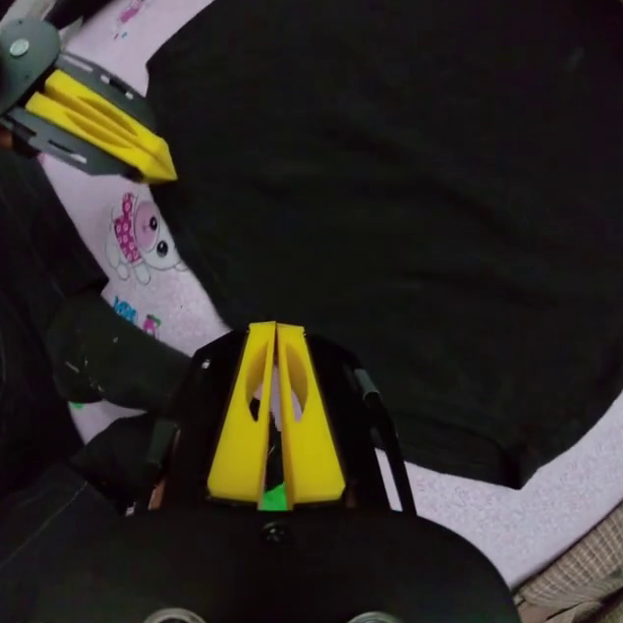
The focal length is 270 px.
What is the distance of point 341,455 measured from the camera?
66 millimetres

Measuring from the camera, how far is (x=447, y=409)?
0.475ft

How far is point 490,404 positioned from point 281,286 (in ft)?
0.473

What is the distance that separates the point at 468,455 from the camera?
14.2cm

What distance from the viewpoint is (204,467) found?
57mm

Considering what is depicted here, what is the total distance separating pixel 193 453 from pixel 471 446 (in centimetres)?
15.9

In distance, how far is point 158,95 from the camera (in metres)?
0.174

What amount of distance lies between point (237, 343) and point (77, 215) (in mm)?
284

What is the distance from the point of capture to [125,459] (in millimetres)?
155

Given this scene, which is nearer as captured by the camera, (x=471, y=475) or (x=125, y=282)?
(x=471, y=475)

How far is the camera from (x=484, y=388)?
13.8 centimetres

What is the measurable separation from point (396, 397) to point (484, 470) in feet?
0.265

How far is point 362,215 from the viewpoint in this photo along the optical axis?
14.8 cm

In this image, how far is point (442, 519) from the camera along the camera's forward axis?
150 mm

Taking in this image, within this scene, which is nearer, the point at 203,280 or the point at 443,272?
the point at 443,272

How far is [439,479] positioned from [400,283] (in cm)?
12.7

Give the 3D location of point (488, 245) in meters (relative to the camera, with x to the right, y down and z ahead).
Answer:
(0.097, -0.036, 0.131)

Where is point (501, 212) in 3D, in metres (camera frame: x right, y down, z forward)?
(0.104, -0.053, 0.126)

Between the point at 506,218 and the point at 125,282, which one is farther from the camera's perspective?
the point at 125,282

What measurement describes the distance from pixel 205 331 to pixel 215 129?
147 millimetres

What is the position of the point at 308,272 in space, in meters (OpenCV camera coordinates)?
(-0.002, -0.023, 0.160)
